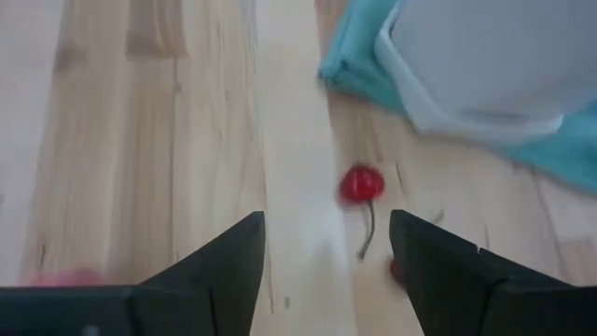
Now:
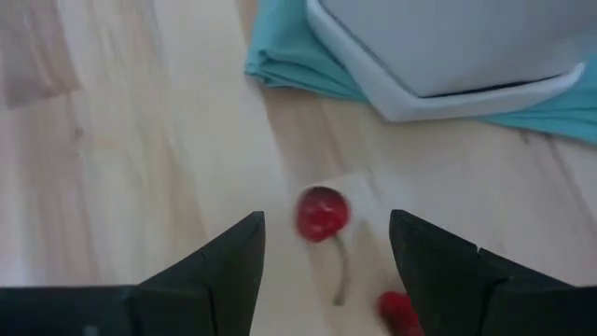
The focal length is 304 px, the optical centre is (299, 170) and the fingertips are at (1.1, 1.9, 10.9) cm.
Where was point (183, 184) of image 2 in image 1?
[254, 147]
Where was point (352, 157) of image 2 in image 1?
[388, 152]
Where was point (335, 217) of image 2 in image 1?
[372, 187]
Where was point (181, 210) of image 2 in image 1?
[249, 166]
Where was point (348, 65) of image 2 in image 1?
[397, 84]
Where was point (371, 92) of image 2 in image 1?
[412, 107]
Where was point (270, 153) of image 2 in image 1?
[326, 138]
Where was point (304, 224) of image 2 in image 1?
[346, 190]
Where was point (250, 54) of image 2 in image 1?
[325, 63]
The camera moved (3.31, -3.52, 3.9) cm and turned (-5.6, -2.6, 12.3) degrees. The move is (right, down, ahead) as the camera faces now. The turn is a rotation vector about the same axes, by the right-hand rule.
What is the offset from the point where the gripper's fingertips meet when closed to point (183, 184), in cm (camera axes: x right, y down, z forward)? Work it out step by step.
Match in image 1: (254, 147)
Lens distortion: small
With the camera's turn undone = (254, 147) rotated by (5.6, 2.6, -12.3) degrees = (260, 126)
Parallax in x = 260 - 183 = 77 px
Pixels from centre = 260 - 299 = -39 px
Depth = (focal length * move right - pixels from centre * move ahead) / parallax = (304 * 3.31 - (-39) * 3.9) / 77 = (1006.24 - (-152.1)) / 77 = 1158.34 / 77 = 15.0 cm
Right of the camera = (x - centre x) * depth / focal length = (183 - 299) * 15.0 / 304 = -5.7 cm
Down from the camera = (y - centre y) * depth / focal length = (184 - 170) * 15.0 / 304 = 0.7 cm
From the fingertips = (right, down, depth) - fingertips = (-5.7, 0.7, 15.0) - (1.1, 1.9, 10.9) = (-6.8, -1.2, 4.1) cm
Would closing now pinch that exact spot? no
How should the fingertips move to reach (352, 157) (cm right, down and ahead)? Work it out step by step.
Match in image 1: (388, 152)
Lens distortion: small
With the camera's turn undone = (388, 152) rotated by (5.6, 2.6, -12.3) degrees = (395, 101)
Parallax in y = 101 - 157 = -56 px
Pixels from centre = 101 - 170 = -69 px
Depth = (focal length * move down - pixels from centre * move ahead) / parallax = (304 * (-3.52) - (-69) * 3.9) / (-56) = (-1070.08 - (-269.1)) / (-56) = -800.98 / (-56) = 14.3 cm
Right of the camera = (x - centre x) * depth / focal length = (352 - 299) * 14.3 / 304 = 2.5 cm
Down from the camera = (y - centre y) * depth / focal length = (157 - 170) * 14.3 / 304 = -0.6 cm
From the fingertips = (right, down, depth) - fingertips = (2.5, -0.6, 14.3) - (1.1, 1.9, 10.9) = (1.4, -2.5, 3.4) cm
Would closing now pinch that exact spot? no
